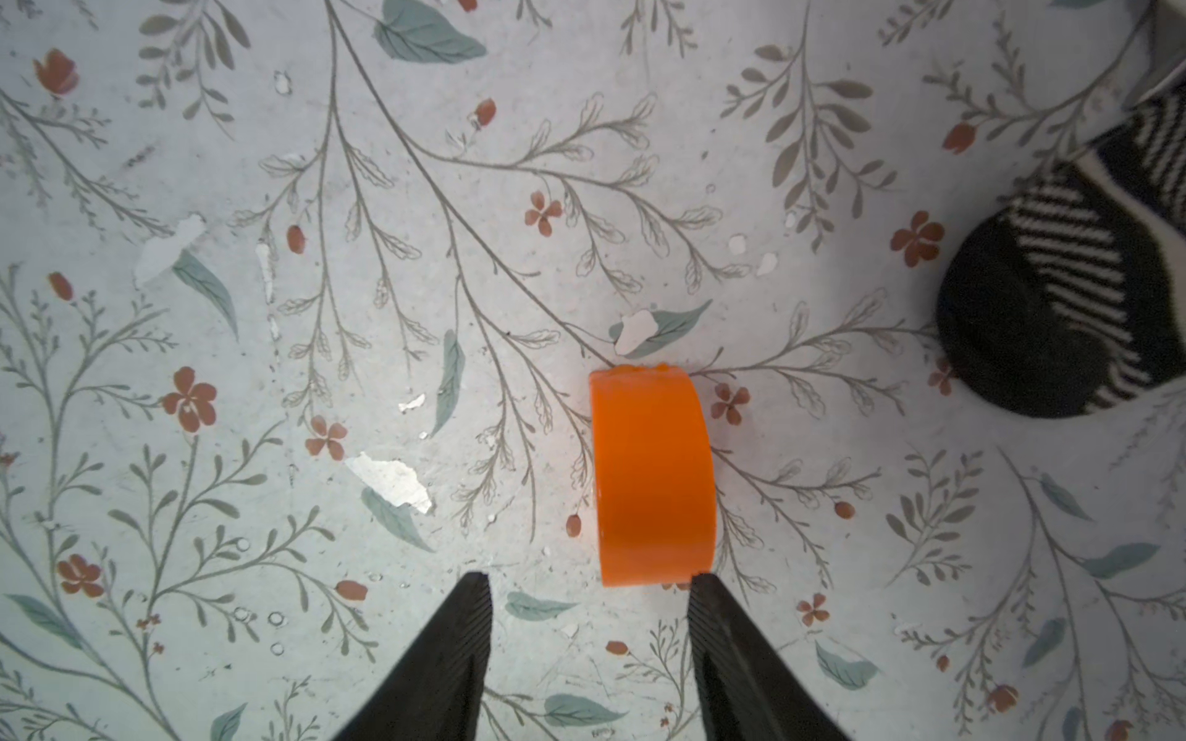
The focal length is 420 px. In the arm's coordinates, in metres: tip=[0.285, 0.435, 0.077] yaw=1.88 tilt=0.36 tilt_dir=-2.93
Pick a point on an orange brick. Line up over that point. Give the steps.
Orange brick: at (652, 477)
Going straight down, the gripper lands at: (585, 494)
Error right in the picture ~ 0.017 m
Error up in the picture ~ 0.020 m
Picture right, in the arm's axes = (cos(yaw), sin(yaw)) = (cos(1.88), sin(1.88)) = (-0.304, 0.953)
Picture up, in the arm's axes = (-sin(yaw), cos(yaw)) = (-0.953, -0.304)
Move = error right * picture right + error up * picture up = 0.017 * (-0.304, 0.953) + 0.020 * (-0.953, -0.304) = (-0.024, 0.010) m
Goal = tip + move = (0.285, 0.435) + (-0.024, 0.010) = (0.261, 0.445) m
Length of the move = sqrt((-0.024)**2 + 0.010**2) = 0.026 m
Lined up before the move (within 0.02 m)? 0.026 >= 0.02, so no
